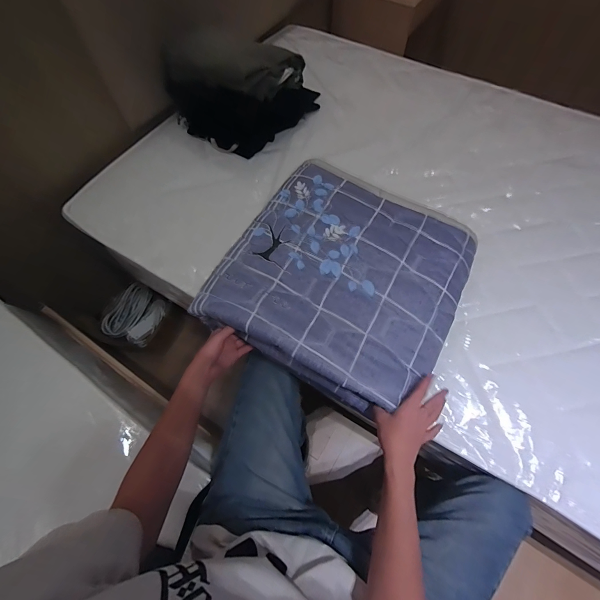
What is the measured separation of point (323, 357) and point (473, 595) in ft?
1.334

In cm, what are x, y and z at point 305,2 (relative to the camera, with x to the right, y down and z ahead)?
(2.5, -124.8, 130.5)

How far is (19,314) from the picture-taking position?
705 millimetres

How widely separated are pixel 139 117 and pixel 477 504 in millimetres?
1432

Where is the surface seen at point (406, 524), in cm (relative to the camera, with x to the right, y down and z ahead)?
(13.9, 29.2, 40.5)

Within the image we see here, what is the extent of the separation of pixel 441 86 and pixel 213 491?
1.312 meters

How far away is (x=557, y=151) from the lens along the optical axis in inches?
33.28

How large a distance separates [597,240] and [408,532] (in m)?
0.775

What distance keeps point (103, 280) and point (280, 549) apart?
3.755 feet

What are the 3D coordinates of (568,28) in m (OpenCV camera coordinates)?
(1.093, -1.106, 1.267)

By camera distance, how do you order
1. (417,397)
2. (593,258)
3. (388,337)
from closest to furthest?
1. (417,397)
2. (388,337)
3. (593,258)

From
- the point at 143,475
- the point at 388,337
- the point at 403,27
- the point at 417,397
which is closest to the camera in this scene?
the point at 143,475

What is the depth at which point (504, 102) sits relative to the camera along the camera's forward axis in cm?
96.6

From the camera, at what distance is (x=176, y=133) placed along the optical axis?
960 millimetres

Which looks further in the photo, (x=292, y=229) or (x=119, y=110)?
(x=119, y=110)

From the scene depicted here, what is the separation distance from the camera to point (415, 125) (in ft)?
3.150

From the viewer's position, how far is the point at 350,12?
52.64 inches

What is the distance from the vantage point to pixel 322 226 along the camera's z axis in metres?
0.630

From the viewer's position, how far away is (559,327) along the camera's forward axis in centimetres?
68.2

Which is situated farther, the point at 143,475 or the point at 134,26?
the point at 134,26

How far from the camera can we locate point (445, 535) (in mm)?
509

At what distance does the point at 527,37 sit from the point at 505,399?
1.654m
